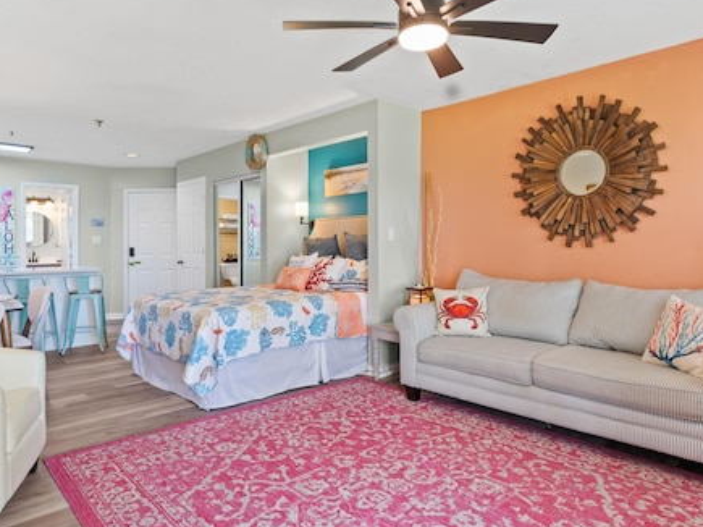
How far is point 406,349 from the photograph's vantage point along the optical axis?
374 cm

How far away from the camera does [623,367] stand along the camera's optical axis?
2732 mm

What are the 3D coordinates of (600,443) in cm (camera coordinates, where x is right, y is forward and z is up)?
(150, 295, -108)

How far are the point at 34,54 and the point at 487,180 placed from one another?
3.59m

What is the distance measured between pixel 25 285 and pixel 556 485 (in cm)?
507

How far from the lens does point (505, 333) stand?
3648 millimetres

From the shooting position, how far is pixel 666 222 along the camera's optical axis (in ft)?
10.7

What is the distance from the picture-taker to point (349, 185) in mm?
5362

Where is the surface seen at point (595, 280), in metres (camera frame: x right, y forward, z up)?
(1.84, 3.63, -0.12)

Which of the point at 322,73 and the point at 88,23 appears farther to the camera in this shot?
the point at 322,73

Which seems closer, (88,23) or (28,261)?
(88,23)

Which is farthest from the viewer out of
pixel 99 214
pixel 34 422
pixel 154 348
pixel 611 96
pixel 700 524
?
pixel 99 214

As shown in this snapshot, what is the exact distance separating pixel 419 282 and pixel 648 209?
2.13 m

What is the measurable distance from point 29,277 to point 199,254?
8.36 ft

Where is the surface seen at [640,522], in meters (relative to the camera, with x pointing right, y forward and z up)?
(1.24, 2.11, -1.11)

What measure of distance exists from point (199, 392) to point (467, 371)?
187 centimetres

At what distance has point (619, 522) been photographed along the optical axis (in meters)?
2.12

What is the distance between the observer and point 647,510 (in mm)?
2214

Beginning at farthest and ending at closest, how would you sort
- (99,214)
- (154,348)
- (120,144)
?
(99,214) > (120,144) > (154,348)

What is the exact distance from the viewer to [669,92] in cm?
318

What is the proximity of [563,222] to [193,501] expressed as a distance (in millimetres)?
3125

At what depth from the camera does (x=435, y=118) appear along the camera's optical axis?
465 cm

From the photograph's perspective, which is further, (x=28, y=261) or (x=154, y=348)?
(x=28, y=261)
